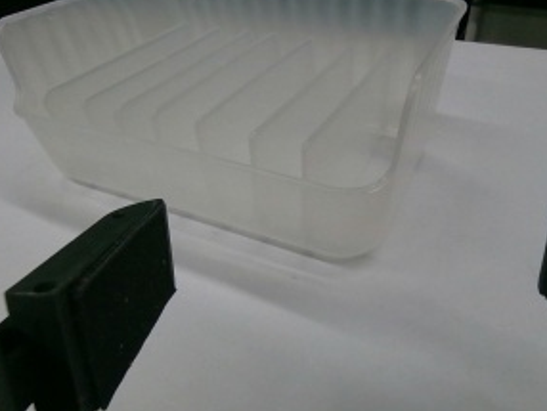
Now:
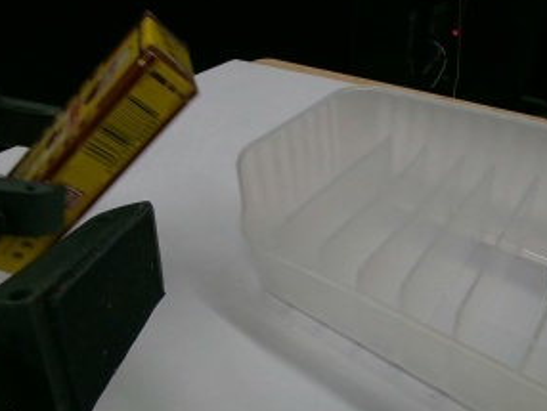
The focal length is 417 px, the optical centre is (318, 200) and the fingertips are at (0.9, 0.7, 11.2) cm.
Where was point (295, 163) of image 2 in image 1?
[82, 49]
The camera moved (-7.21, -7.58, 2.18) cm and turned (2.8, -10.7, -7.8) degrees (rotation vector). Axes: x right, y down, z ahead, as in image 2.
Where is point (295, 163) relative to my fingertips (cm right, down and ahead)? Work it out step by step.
Match in image 1: (82, 49)
Lens distortion: small
Corrected for the turn = (82, 49) rotated by (-2.8, 10.7, 7.8) degrees = (197, 59)
Disparity in y = 59 - 163 = -104 px
Pixels from centre = 59 - 200 = -141 px
Depth = (focal length · move down - pixels from centre · move ahead) / disparity = (417 · (-7.58) - (-141) · 2.18) / (-104) = (-3160.86 - (-307.38)) / (-104) = -2853.48 / (-104) = 27.4 cm
Right of the camera = (x - centre x) · depth / focal length = (295 - 318) · 27.4 / 417 = -1.5 cm
Down from the camera = (y - centre y) · depth / focal length = (163 - 200) · 27.4 / 417 = -2.4 cm
From the fingertips = (right, down, depth) - fingertips = (-1.5, -2.4, 27.4) - (0.9, 0.7, 11.2) = (-2.4, -3.1, 16.2) cm
If I closed now, would that point be between the fingertips? no
